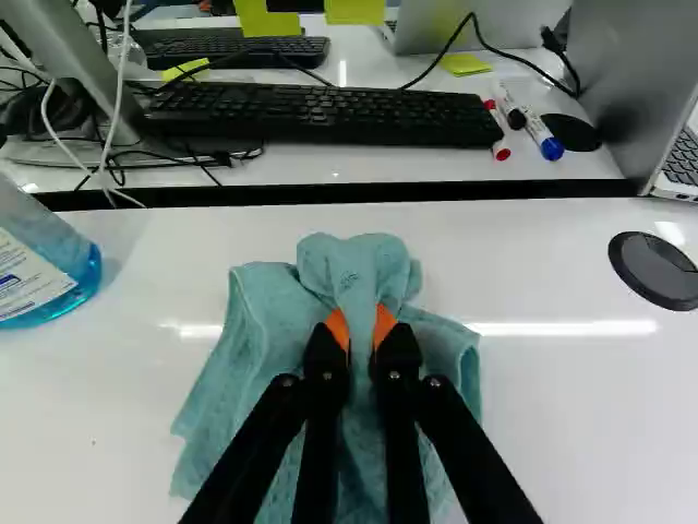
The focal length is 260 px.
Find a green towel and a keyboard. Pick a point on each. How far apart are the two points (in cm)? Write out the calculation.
Green towel: pixel (279, 300), depth ≈ 17.4 cm
Keyboard: pixel (260, 111), depth ≈ 31.2 cm
Gap across the image ≈ 22.2 cm
Depth gap = 31.2 - 17.4 = 13.8 cm
Distance = √(gap across the image² + depth gap²) = √(22.2² + 13.8²) = 26.1 cm
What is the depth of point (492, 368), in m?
0.194
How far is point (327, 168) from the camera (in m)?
0.305
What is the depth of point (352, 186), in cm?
29.1
